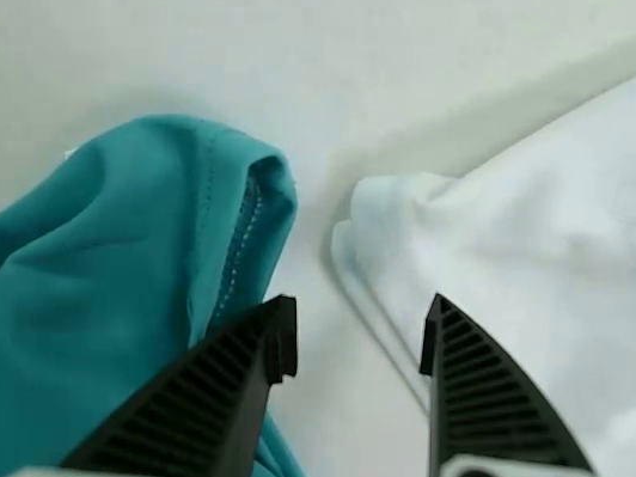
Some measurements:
Tell me the distance from the viewpoint to the point at (372,299).
=> 6.3 in
Tell me the distance from the viewpoint to the point at (109,468).
=> 3.1 in
Tell me the distance from the viewpoint to the point at (365,392).
=> 6.9 in
Tell me the distance from the viewpoint to the point at (6,177).
=> 5.8 in
Tell me the distance from the viewpoint to the point at (436,262).
=> 6.1 in
Tell me the distance from the viewpoint to the point at (422,59).
=> 5.3 in
Distance of the point at (167,423) from the lens?
=> 3.5 in
Estimate the true distance between the point at (422,59) and the point at (109,468).
=> 4.3 in
